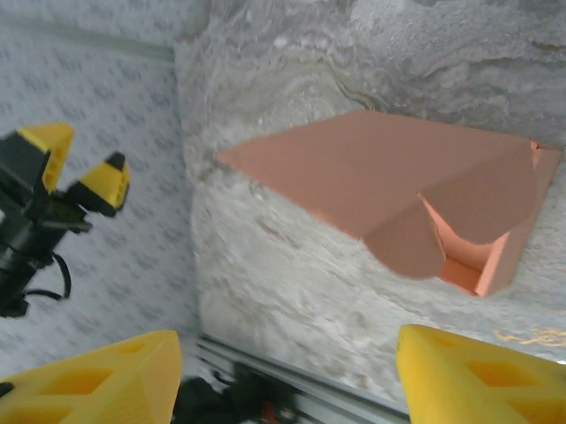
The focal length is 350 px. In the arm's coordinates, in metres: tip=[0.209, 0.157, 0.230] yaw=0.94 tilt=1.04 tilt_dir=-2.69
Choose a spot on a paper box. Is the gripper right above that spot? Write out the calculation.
Paper box: at (380, 167)
Going straight down, the gripper lands: right of the picture
Error right in the picture ≈ -0.050 m
Error up in the picture ≈ 0.057 m
Picture right, in the arm's axes = (cos(yaw), sin(yaw)) = (cos(0.94), sin(0.94)) = (0.590, 0.808)
Picture up, in the arm's axes = (-sin(yaw), cos(yaw)) = (-0.808, 0.590)
Move = error right × picture right + error up × picture up = -0.050 × (0.590, 0.808) + 0.057 × (-0.808, 0.590) = (-0.076, -0.007) m
Goal = tip + move = (0.209, 0.157) + (-0.076, -0.007) = (0.133, 0.150) m
Length of the move = √((-0.076)² + (-0.007)²) = 0.076 m
Lined up (within 0.02 m)? 0.076 ≥ 0.02, so no
